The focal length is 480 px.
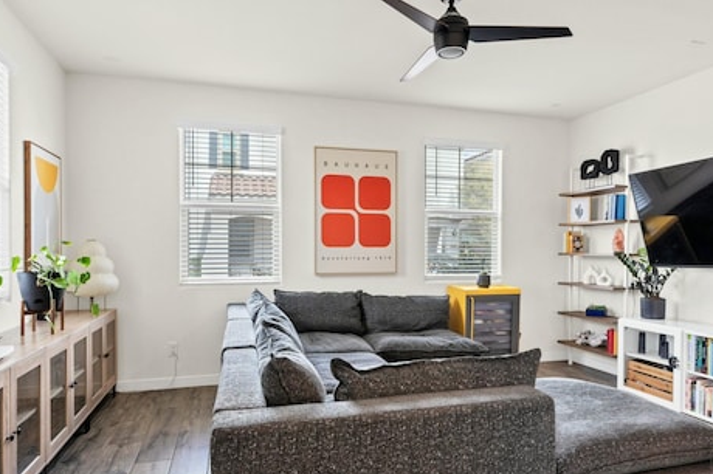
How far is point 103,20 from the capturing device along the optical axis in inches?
127

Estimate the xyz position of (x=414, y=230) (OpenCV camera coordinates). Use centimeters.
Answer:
(62, -7, 505)

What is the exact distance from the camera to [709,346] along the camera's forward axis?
350 cm

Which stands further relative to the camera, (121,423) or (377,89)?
(377,89)

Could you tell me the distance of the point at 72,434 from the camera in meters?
2.96

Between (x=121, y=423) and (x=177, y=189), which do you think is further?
(x=177, y=189)

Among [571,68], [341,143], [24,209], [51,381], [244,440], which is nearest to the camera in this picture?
[244,440]

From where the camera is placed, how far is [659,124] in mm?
4380

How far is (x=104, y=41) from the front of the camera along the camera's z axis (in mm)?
3547

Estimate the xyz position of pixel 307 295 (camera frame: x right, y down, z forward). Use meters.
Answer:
(-0.43, 0.52, 4.23)

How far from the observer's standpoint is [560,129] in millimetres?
5532

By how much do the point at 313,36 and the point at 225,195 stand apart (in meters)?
1.79

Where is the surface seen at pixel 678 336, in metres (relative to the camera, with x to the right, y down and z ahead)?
(2.53, 0.79, 3.69)

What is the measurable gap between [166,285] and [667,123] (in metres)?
4.75

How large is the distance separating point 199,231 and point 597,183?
13.4ft

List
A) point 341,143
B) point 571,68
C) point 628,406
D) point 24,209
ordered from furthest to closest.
1. point 341,143
2. point 571,68
3. point 24,209
4. point 628,406

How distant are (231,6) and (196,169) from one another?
184 centimetres

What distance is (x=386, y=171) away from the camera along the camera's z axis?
4945 mm

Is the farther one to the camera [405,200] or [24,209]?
[405,200]

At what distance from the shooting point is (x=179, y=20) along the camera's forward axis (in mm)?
3212

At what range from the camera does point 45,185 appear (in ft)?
11.7

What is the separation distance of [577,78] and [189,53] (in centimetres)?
324

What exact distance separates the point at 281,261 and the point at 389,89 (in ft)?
6.35
